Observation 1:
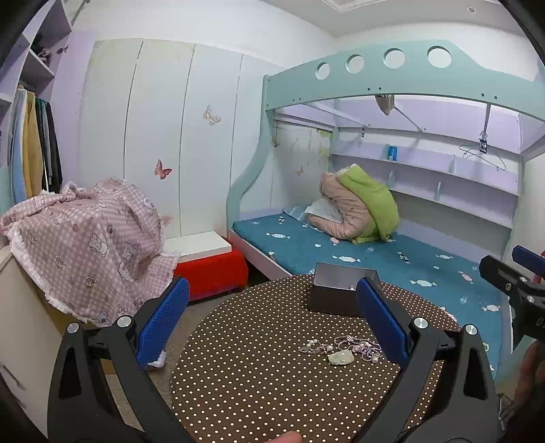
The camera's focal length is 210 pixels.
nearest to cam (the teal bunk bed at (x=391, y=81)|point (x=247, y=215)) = The teal bunk bed at (x=391, y=81).
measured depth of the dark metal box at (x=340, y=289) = 14 inches.
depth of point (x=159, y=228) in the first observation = 42 inches.
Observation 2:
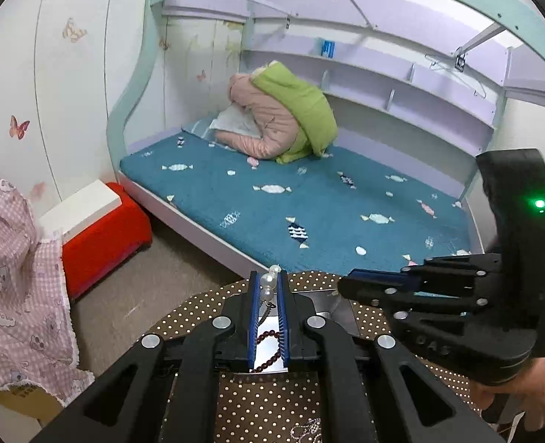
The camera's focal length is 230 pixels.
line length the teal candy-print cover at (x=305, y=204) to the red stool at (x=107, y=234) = 37 inches.
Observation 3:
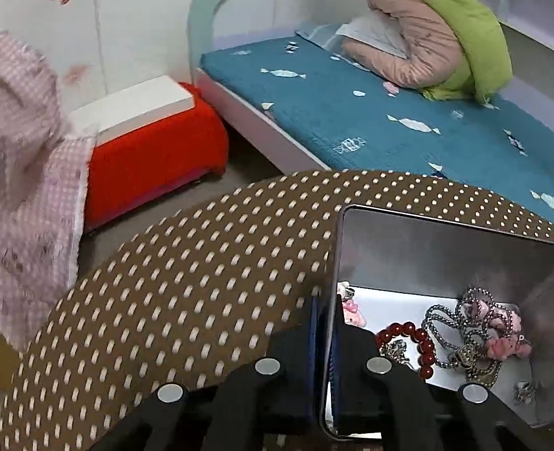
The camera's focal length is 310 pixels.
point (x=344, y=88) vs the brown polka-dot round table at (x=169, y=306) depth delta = 33 inches.
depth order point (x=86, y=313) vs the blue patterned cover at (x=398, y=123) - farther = The blue patterned cover at (x=398, y=123).
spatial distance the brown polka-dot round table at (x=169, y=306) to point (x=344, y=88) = 40 inches.
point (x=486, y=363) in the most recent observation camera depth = 5 inches.
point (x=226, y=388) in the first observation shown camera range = 8 inches.
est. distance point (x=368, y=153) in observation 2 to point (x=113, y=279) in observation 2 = 71 inches.
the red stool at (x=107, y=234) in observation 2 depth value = 35 inches.
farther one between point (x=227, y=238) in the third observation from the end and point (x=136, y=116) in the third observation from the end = Point (x=227, y=238) in the third observation from the end.
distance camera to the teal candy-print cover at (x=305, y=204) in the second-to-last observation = 39 inches.
